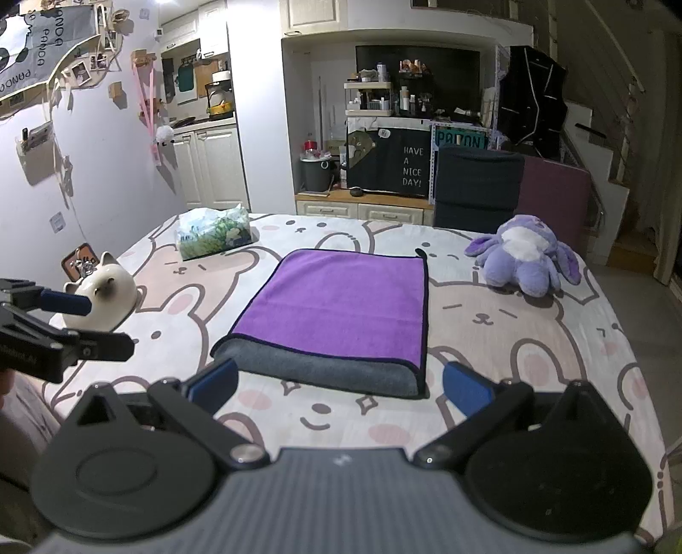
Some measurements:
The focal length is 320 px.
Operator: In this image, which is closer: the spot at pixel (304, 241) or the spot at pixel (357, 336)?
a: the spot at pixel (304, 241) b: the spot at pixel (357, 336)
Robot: b
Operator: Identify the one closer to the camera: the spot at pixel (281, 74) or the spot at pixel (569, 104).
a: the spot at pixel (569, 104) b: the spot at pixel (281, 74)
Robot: a
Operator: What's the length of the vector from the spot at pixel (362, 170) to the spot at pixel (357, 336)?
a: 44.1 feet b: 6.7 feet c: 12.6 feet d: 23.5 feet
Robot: b
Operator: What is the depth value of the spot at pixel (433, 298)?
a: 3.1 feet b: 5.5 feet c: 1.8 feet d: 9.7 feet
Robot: c
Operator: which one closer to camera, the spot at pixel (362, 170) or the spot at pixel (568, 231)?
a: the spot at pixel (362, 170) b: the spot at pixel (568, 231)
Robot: b
